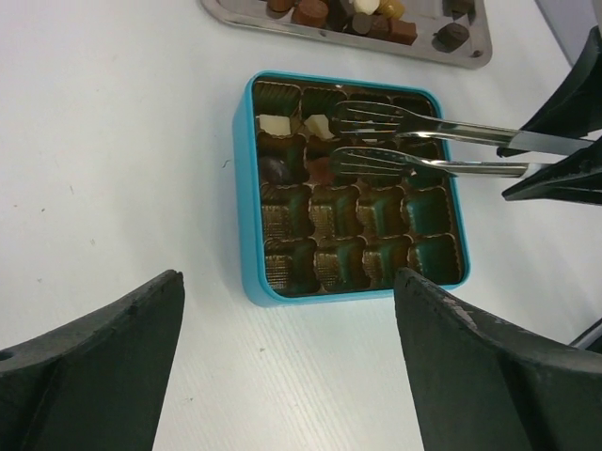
Does the surface at (289, 274) fall at a range of less than 500 mm from the camera?
yes
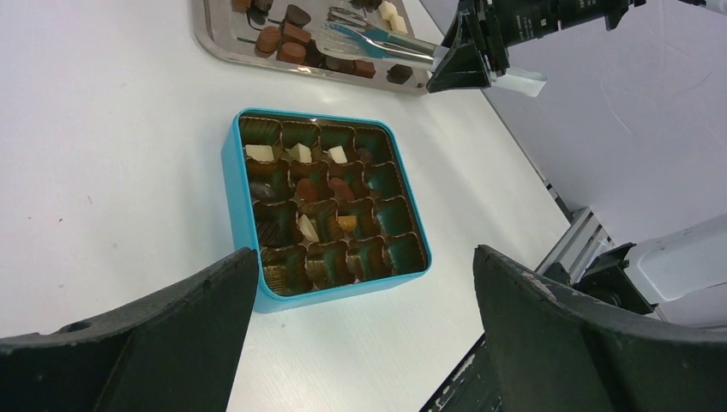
Does the surface at (201, 370) fall at a range of less than 180 mm from the camera?
yes
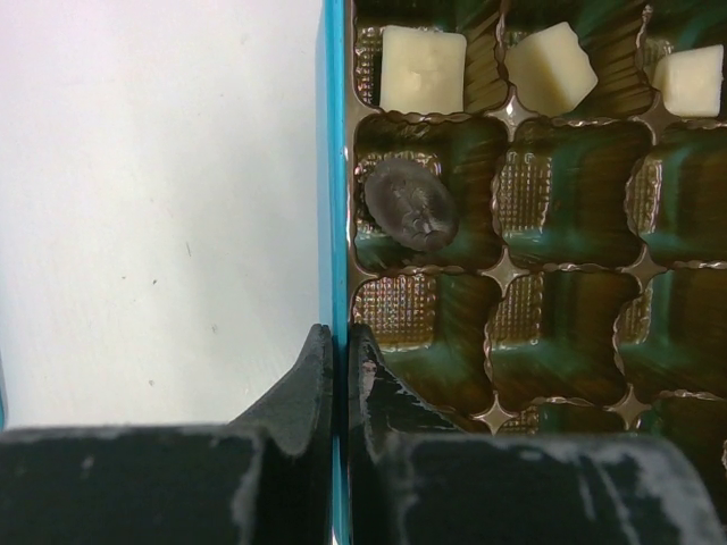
Does the surface at (118, 207) fall at a range of less than 350 mm from the camera?
yes
